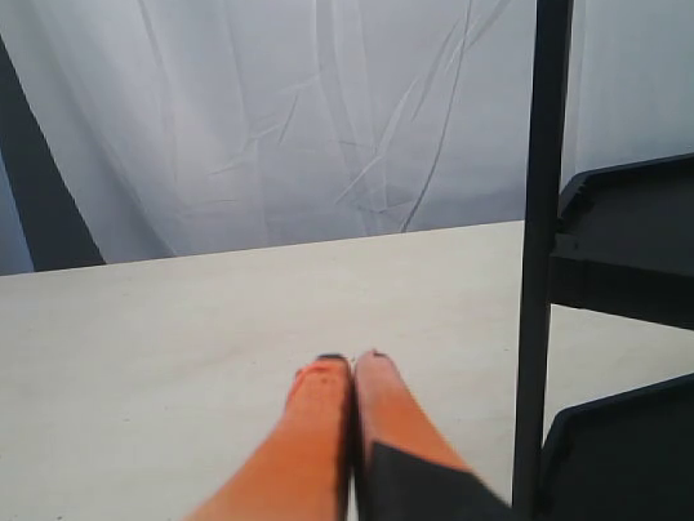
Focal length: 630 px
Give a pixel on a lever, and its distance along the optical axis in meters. I can't see the lever here.
camera to the rack post distance pls
I need it in meters. Roughly is fine. 0.27 m
